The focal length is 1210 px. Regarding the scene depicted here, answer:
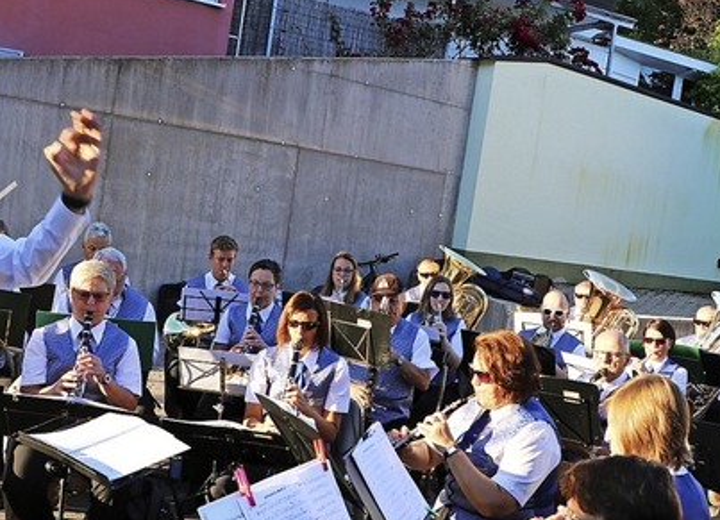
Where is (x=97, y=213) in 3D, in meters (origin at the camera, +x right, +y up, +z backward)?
(-2.89, 0.51, -13.44)

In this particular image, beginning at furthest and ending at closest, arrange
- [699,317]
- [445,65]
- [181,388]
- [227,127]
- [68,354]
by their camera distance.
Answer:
[445,65] > [227,127] > [699,317] > [181,388] > [68,354]

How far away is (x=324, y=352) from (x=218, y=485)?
95 centimetres

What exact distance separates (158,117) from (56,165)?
10.9 metres

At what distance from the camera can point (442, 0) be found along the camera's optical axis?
18649 millimetres

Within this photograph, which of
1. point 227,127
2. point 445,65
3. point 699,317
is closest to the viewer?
point 699,317

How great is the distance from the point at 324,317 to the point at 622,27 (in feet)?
68.0

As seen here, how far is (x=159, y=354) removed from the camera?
12670 mm

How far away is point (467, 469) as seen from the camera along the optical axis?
4.97 metres

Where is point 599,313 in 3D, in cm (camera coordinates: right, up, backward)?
(229, -51, -1152)

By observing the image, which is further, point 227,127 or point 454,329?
point 227,127

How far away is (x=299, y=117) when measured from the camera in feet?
49.9

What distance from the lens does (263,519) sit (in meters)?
3.32

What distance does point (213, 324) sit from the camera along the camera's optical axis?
9201mm

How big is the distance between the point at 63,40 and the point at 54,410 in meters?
11.0

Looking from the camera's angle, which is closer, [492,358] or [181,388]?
[492,358]

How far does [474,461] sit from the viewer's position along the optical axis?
5211 mm

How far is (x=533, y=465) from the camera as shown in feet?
16.5

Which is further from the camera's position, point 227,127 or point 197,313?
point 227,127

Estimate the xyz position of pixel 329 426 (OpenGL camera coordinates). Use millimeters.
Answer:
(-163, -893, -6469)

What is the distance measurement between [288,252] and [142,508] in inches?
350

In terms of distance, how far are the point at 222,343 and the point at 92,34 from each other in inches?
337

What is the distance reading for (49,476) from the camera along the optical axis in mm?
6117
